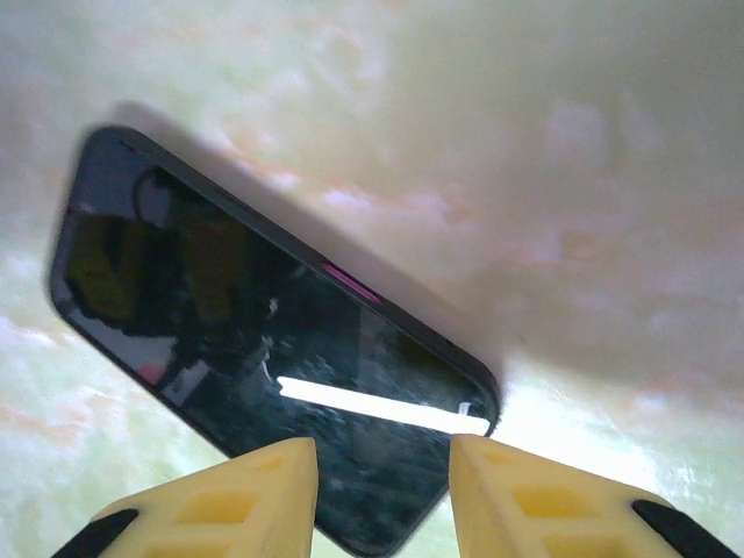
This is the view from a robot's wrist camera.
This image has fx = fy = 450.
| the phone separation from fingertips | 6 cm |
